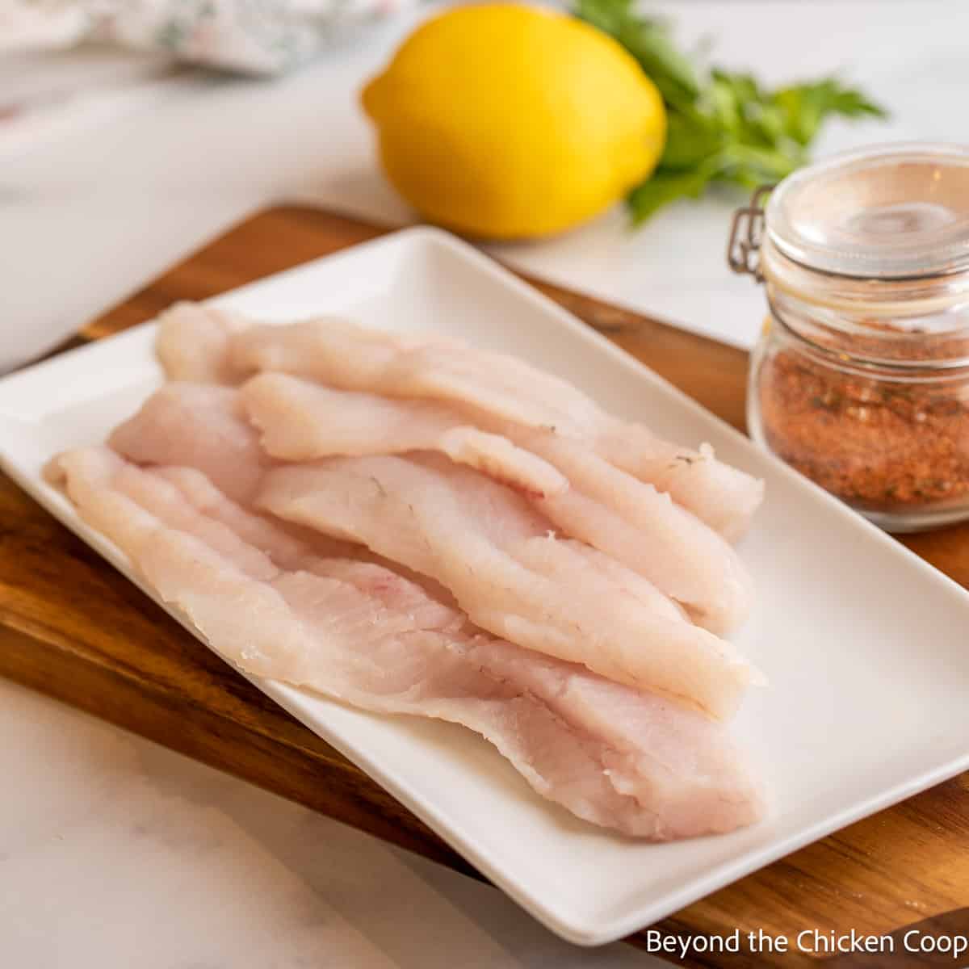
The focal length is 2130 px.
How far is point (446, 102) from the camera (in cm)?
71.1
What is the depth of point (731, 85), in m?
0.76
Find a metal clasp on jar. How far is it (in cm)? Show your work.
Location: (748, 236)
Opposite edges: (741, 272), (761, 185)
Apparent size = sqrt((761 - 741)^2 + (272 - 185)^2) = 89 px
Physical size: about 2.5 cm
Depth = focal length * physical size / apparent size = 2130 * 2.5 / 89 = 59.8 cm
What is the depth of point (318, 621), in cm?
52.6
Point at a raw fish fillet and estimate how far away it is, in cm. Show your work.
Location: (412, 656)
Opposite edges: (48, 476), (751, 820)
Apparent size = sqrt((751 - 48)^2 + (820 - 476)^2) = 783 px
Physical size: about 18.8 cm
Depth = focal length * physical size / apparent size = 2130 * 18.8 / 783 = 51.1 cm
